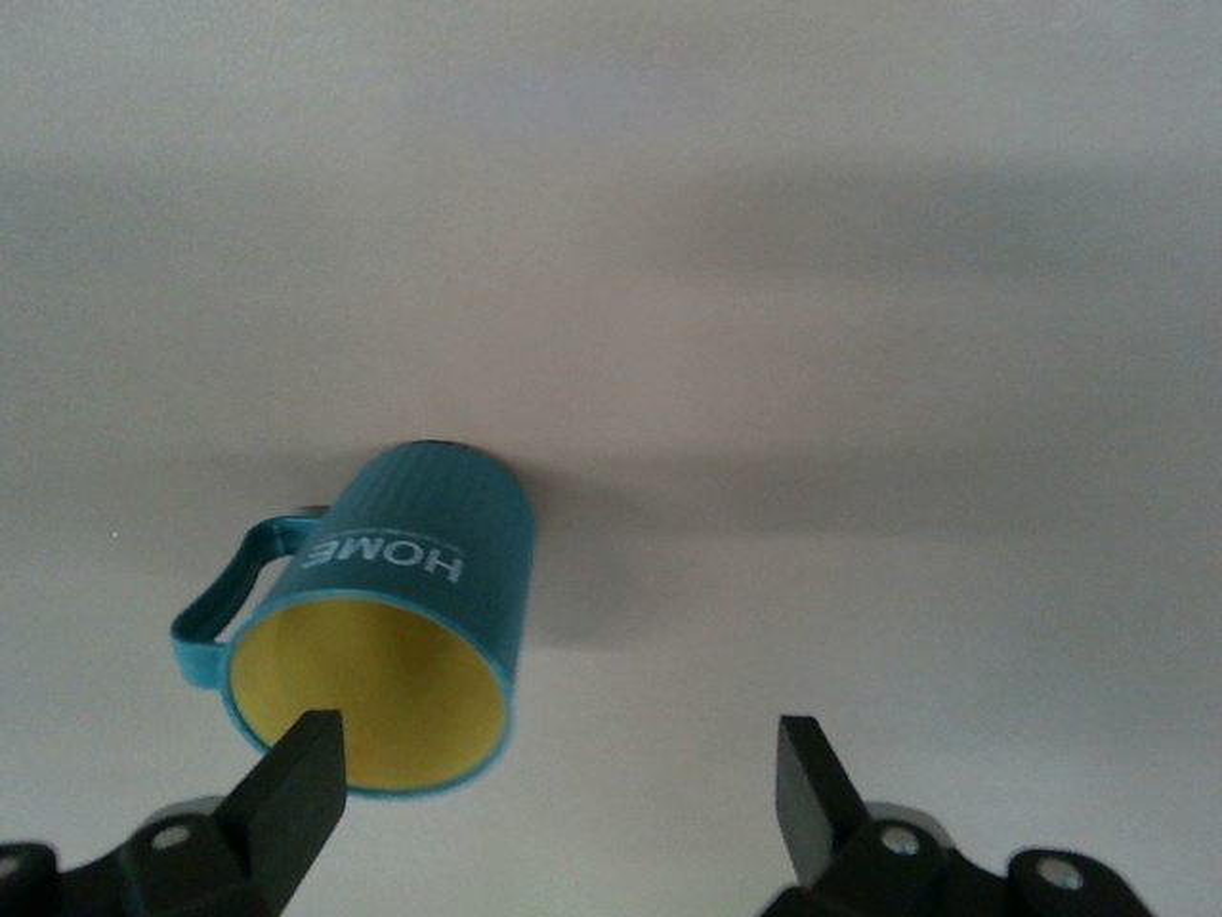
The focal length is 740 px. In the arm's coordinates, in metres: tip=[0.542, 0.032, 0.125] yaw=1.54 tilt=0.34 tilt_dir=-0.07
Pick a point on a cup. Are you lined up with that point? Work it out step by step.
Cup: at (388, 625)
Going straight down, the gripper lands at: (587, 472)
Gap right in the image: about -0.076 m
Gap up in the image: about -0.054 m
Image right, in the arm's axes = (cos(yaw), sin(yaw)) = (cos(1.54), sin(1.54)) = (0.031, 1.000)
Image up, in the arm's axes = (-sin(yaw), cos(yaw)) = (-1.000, 0.031)
Move = gap right * image right + gap up * image up = -0.076 * (0.031, 1.000) + (-0.054) * (-1.000, 0.031) = (0.052, -0.078) m
New position = tip + move = (0.542, 0.032) + (0.052, -0.078) = (0.594, -0.046) m
Length of the move = sqrt(0.052^2 + (-0.078)^2) = 0.094 m
Lined up (within 0.02 m)? 0.094 >= 0.02, so no
